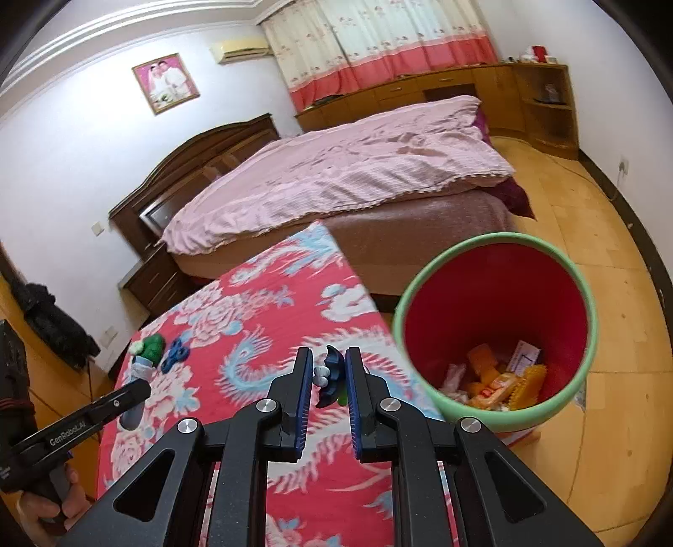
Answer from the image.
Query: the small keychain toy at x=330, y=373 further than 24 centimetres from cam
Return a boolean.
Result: False
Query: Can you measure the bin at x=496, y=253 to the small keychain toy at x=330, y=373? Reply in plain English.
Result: Going straight from the bin at x=496, y=253 to the small keychain toy at x=330, y=373 covers 30.2 centimetres.
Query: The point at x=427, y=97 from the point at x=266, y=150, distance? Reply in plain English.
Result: The 3D distance between the point at x=427, y=97 and the point at x=266, y=150 comes to 178.5 centimetres.
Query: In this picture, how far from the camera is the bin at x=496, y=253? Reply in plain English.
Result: The z-distance from the camera to the bin at x=496, y=253 is 29.8 centimetres.
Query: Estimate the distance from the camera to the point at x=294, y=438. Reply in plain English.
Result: From where the picture was taken, the point at x=294, y=438 is about 6.7 centimetres away.
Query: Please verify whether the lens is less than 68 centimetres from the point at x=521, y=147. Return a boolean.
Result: False
